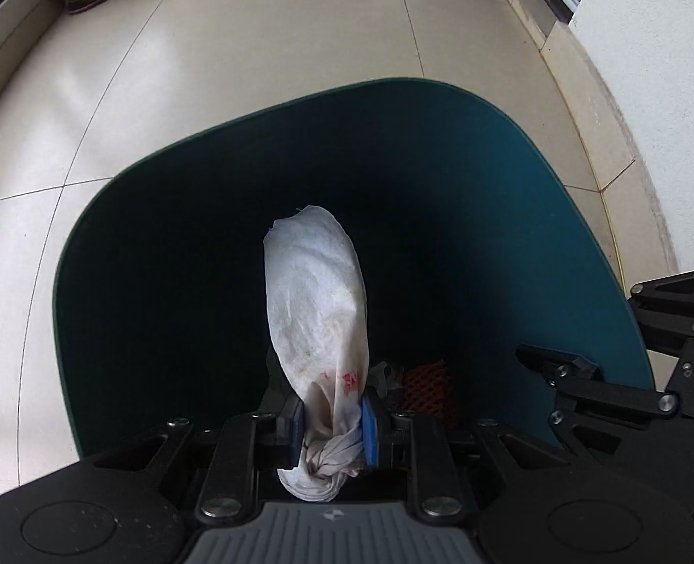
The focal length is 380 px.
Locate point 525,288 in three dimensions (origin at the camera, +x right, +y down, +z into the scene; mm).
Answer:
(97, 3, 187)

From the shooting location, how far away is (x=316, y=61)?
1.724 feet

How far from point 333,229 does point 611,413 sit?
0.14 m

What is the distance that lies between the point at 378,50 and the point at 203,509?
64.9cm

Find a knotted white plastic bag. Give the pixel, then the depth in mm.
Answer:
(318, 303), 141 mm

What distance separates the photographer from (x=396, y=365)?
12.99 inches

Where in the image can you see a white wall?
[677, 97]

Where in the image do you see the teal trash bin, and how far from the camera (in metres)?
(527, 183), 0.153 metres

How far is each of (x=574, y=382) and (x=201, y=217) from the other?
19.3 cm

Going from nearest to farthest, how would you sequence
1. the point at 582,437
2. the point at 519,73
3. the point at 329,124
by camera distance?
the point at 582,437 → the point at 329,124 → the point at 519,73

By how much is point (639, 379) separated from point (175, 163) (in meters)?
0.22

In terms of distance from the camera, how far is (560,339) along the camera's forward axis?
0.17 metres

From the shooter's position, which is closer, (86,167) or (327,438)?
(327,438)

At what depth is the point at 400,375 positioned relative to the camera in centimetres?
32.3

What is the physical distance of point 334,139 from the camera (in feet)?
0.59

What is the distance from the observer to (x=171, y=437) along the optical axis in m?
0.08

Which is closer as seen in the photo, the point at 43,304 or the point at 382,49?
the point at 43,304

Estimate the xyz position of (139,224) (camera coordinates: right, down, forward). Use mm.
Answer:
(-99, -29, 160)

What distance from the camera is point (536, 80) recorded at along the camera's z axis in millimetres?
537

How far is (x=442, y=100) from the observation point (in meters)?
0.16
